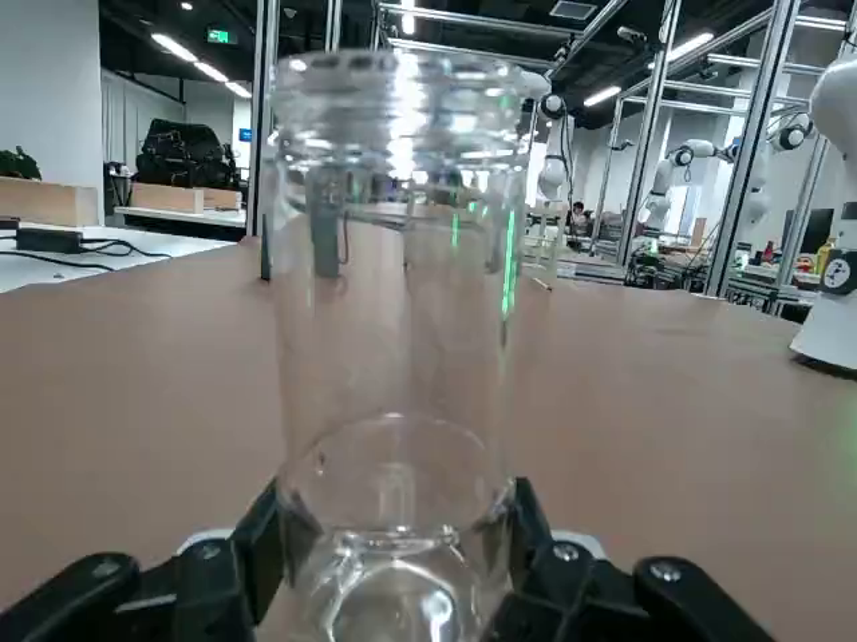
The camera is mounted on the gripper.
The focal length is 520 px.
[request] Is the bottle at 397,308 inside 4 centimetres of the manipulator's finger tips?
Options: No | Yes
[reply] No
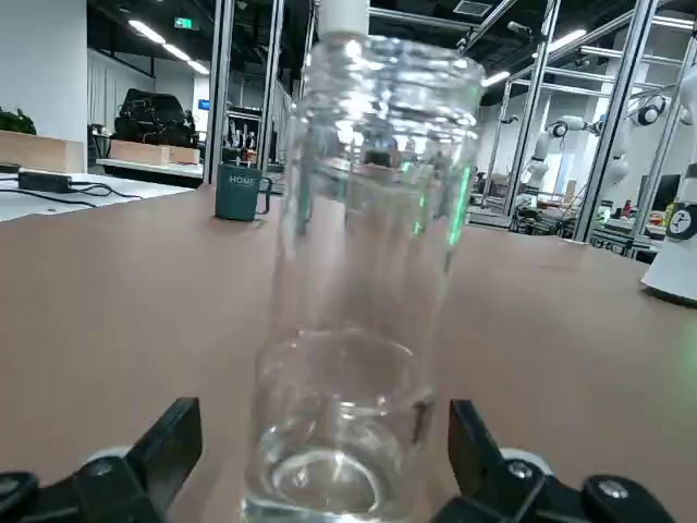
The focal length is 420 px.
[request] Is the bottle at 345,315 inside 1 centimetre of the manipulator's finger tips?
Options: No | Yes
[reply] No
